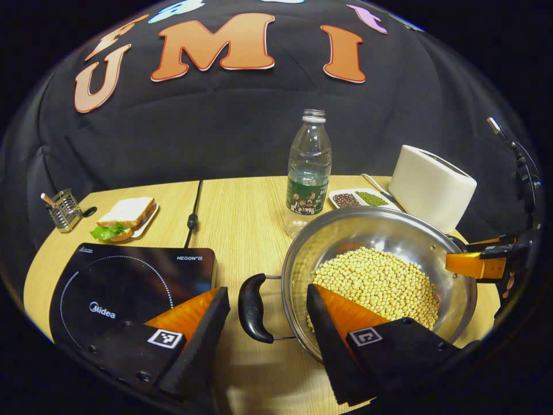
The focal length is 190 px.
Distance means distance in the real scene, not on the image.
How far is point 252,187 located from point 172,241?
10.46 inches

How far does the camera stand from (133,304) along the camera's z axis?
0.128 m

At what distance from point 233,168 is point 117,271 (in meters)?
0.482

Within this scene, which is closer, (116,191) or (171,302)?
(171,302)

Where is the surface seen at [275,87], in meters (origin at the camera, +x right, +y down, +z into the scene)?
(0.006, -0.385, 0.417)

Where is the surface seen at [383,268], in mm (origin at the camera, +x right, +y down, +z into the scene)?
(164, 102, 232)

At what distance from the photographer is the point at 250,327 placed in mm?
111

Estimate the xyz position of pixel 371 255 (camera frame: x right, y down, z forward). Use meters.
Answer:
(0.151, 0.084, 0.255)

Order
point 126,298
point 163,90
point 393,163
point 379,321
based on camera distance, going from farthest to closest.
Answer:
point 393,163
point 163,90
point 126,298
point 379,321

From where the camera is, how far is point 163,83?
0.348 m

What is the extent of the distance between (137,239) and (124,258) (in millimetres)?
119

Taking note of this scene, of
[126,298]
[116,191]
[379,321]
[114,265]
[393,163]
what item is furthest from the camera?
[393,163]

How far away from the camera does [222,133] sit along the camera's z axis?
494 mm

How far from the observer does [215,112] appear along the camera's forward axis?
446mm

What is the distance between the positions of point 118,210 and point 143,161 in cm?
29.6

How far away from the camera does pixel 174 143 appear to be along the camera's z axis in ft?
1.593

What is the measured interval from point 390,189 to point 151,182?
30.71 inches

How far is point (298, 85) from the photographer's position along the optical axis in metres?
0.419

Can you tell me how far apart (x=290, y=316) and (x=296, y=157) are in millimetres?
216

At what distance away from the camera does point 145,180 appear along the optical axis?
0.548 meters

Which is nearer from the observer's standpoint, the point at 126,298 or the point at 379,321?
the point at 379,321

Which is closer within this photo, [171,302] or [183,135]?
[171,302]
